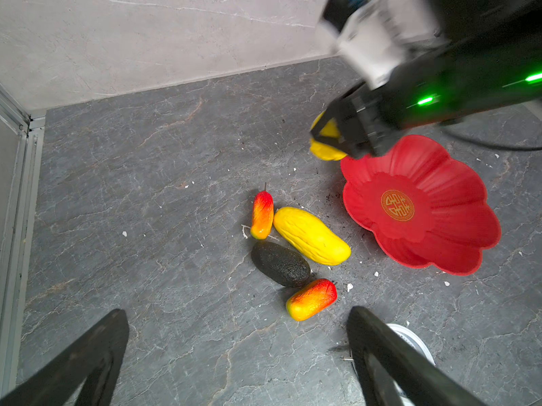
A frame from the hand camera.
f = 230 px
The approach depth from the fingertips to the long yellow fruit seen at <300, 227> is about 23.9 cm.
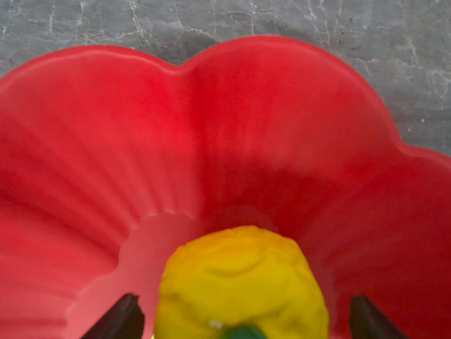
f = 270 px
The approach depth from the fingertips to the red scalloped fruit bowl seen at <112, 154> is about 3.9 cm.
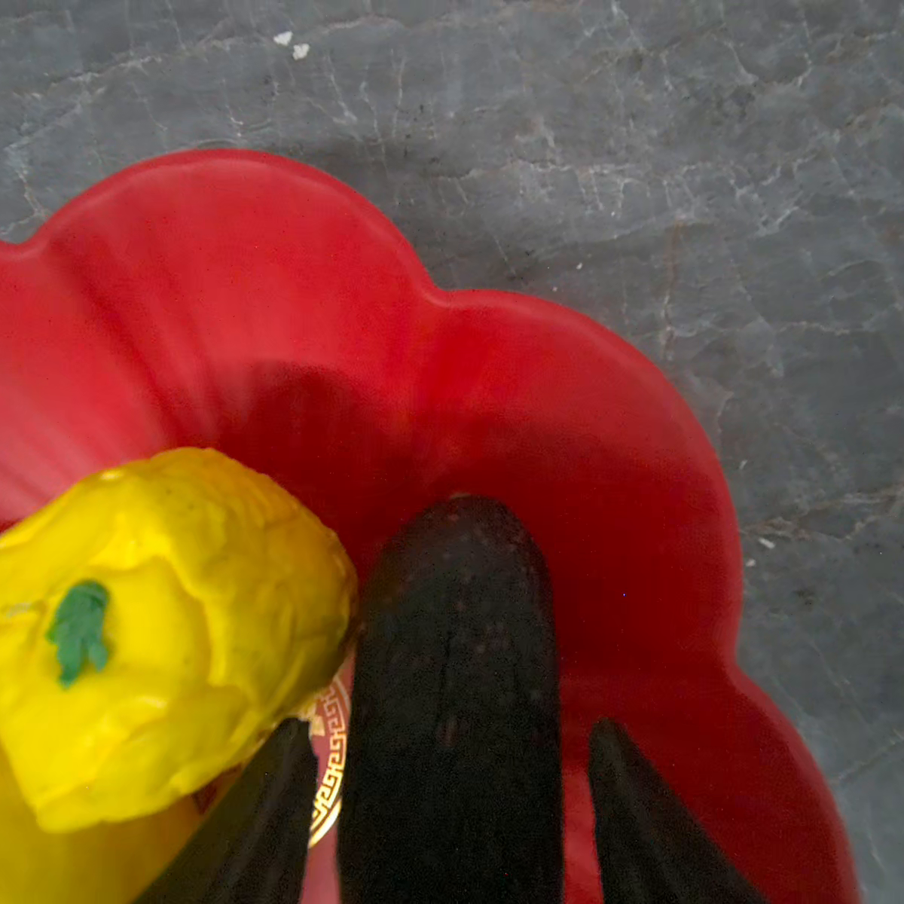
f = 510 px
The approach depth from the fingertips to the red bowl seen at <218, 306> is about 6.0 cm.
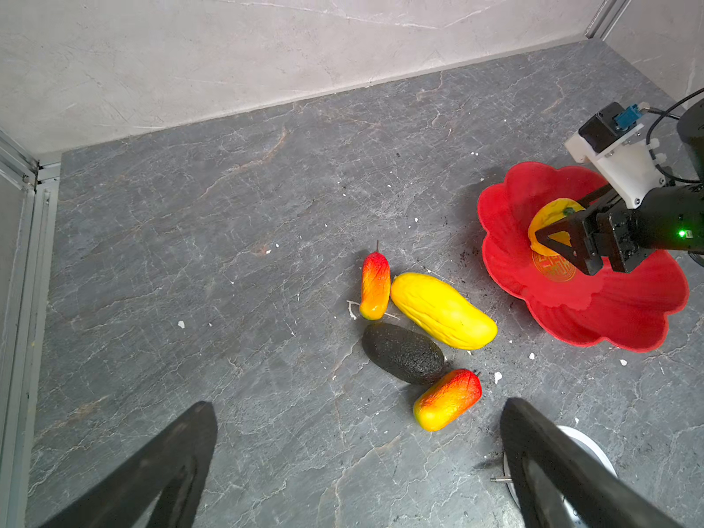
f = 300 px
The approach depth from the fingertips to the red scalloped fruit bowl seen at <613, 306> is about 23.9 cm.
